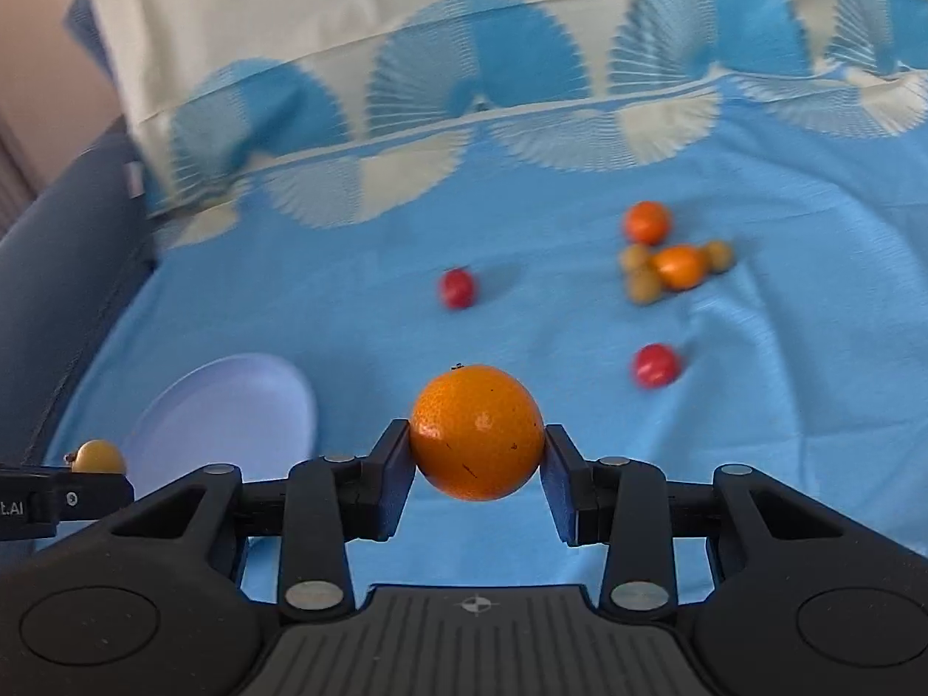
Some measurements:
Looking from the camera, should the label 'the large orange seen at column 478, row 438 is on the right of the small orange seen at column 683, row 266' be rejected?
yes
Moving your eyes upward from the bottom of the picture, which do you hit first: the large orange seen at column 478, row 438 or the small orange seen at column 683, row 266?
the large orange
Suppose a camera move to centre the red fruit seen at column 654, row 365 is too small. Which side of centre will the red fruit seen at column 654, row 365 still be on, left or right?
right
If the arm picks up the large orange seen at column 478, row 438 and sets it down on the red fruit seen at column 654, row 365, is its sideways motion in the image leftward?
no
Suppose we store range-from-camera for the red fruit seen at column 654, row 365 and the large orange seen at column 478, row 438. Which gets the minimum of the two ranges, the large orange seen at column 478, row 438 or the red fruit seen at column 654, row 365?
the large orange
